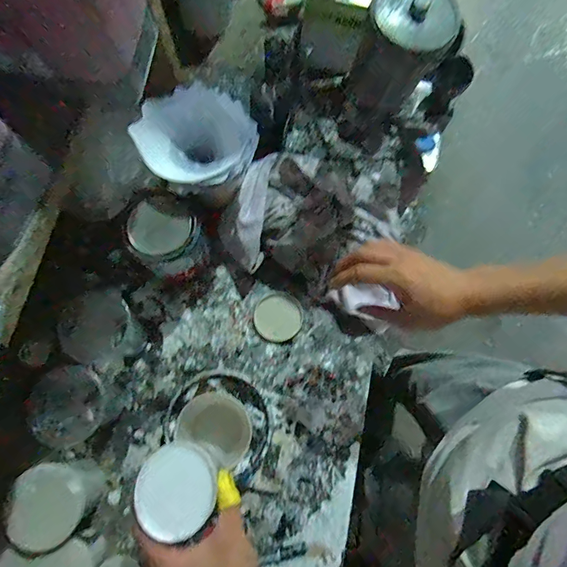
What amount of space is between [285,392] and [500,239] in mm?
1646

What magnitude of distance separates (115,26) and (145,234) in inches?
9.80

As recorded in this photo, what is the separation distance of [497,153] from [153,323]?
1705mm

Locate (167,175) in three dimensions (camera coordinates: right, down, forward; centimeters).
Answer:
(-15.4, -14.3, 50.8)

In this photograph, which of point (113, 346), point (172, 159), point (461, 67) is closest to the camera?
point (172, 159)

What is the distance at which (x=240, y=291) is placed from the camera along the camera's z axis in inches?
25.22

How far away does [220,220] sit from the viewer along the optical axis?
1.907 feet

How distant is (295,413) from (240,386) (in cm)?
9.8

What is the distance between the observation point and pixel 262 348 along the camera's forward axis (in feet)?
2.029

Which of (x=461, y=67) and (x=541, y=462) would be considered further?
(x=461, y=67)

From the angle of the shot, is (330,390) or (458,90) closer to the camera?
(330,390)

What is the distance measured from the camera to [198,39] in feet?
2.325

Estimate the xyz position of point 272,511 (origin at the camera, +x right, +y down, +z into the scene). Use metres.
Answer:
(-0.016, 0.332, 0.555)

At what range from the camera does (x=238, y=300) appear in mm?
639

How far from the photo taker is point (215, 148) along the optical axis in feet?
1.749

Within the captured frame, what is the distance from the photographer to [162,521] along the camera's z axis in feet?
1.132

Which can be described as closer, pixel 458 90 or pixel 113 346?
pixel 113 346

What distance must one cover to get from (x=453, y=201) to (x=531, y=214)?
332mm

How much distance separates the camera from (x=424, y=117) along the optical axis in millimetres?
936

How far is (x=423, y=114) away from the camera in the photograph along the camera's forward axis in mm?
934

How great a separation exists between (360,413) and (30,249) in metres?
0.496

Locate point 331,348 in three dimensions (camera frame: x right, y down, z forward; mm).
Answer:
(79, 107, 627)

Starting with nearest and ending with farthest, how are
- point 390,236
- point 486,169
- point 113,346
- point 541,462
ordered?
point 541,462
point 113,346
point 390,236
point 486,169
